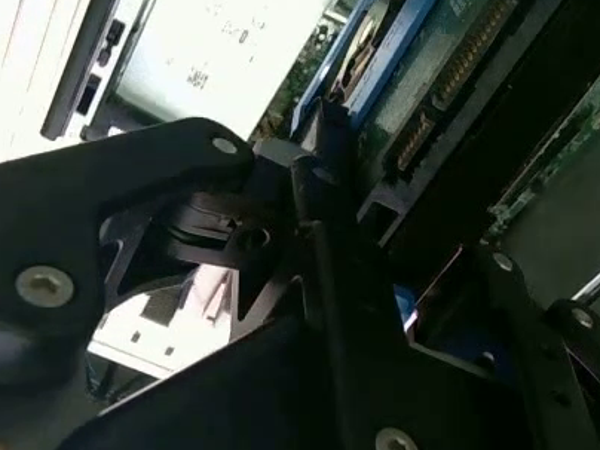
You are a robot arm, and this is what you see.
Quick one: the spot at pixel (67, 429) or the disk at pixel (495, 39), which is farther out from the camera? The disk at pixel (495, 39).
Which one is more in the foreground, the spot at pixel (265, 155) or the spot at pixel (563, 175)? The spot at pixel (265, 155).
If you stretched a string from the spot at pixel (241, 275) straight to the disk at pixel (495, 39), how long would it be (centimetres)? 6.3 cm.
The spot at pixel (569, 343) closer than 30 cm to the lens? Yes.
need distance the spot at pixel (471, 327) to the spot at pixel (67, 429)
Give it in centimetres. 7.2 cm.
Report the depth value at the spot at pixel (471, 327). Give it in centimetres. 11.0 cm.
